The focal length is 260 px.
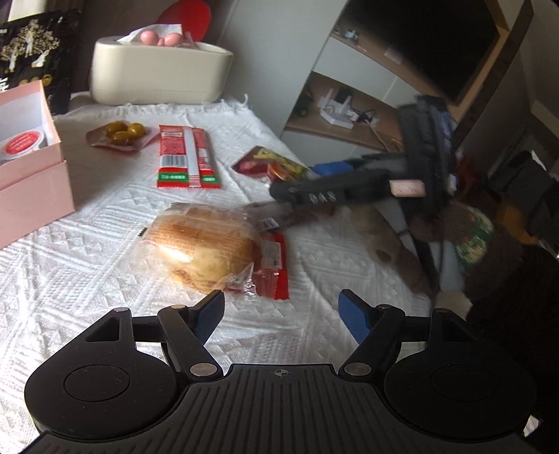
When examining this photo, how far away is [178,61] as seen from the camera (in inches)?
12.46

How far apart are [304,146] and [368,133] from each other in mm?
674

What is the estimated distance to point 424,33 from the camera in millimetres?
1125

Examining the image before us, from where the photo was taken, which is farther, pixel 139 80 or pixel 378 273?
pixel 139 80

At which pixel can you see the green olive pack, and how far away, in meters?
[122,134], 0.250 meters

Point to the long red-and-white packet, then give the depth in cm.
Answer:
[187, 157], 26.6 cm

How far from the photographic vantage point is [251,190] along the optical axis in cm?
28.5

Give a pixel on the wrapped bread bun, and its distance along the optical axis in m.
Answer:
(206, 244), 0.158 m

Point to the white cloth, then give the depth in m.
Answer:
(87, 279), 0.145 m

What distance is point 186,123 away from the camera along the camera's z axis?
0.344 m

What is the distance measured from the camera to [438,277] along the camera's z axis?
8.52 inches

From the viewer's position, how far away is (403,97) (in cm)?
139.7

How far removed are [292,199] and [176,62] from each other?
29.2 cm

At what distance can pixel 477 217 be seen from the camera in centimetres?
20.1

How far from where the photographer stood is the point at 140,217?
20.2cm

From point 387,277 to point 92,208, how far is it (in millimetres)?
303

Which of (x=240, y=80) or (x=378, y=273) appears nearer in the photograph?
(x=378, y=273)

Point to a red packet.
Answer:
(274, 265)

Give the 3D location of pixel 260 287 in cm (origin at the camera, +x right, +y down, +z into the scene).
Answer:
(-1.5, 4.3, 19.6)

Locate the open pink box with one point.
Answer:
(31, 175)

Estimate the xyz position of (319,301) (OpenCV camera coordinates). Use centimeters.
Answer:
(3.3, 6.0, 21.5)

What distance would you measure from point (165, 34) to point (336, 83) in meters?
1.454

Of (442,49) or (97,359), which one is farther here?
(442,49)
